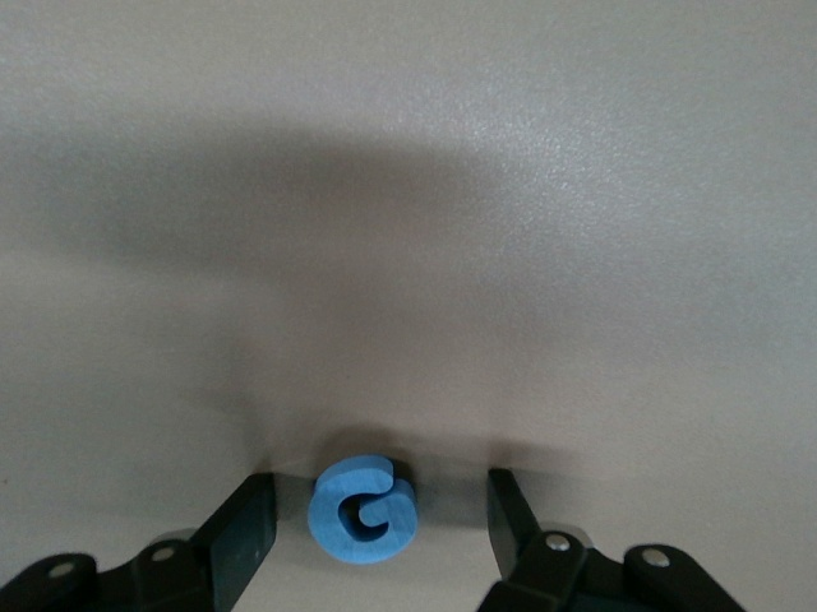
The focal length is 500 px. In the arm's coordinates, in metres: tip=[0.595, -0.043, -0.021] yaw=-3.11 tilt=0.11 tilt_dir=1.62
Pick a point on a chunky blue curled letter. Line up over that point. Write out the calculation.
Chunky blue curled letter: at (363, 511)
Going straight down, the gripper lands at: (379, 487)
Error right in the picture ~ -0.003 m
Error up in the picture ~ 0.007 m, ignoring height (the point only appears below the landing spot because of the viewpoint)
Picture right, in the arm's axes = (cos(yaw), sin(yaw)) = (cos(-3.11), sin(-3.11)) = (-1.000, -0.032)
Picture up, in the arm's axes = (-sin(yaw), cos(yaw)) = (0.032, -1.000)
Move = error right * picture right + error up * picture up = -0.003 * (-1.000, -0.032) + 0.007 * (0.032, -1.000) = (0.003, -0.007) m
New position = tip + move = (0.595, -0.043) + (0.003, -0.007) = (0.598, -0.050) m
Length of the move = sqrt(0.003**2 + (-0.007)**2) = 0.008 m
Lined up before the move (within 0.02 m)? 0.008 < 0.02, so yes
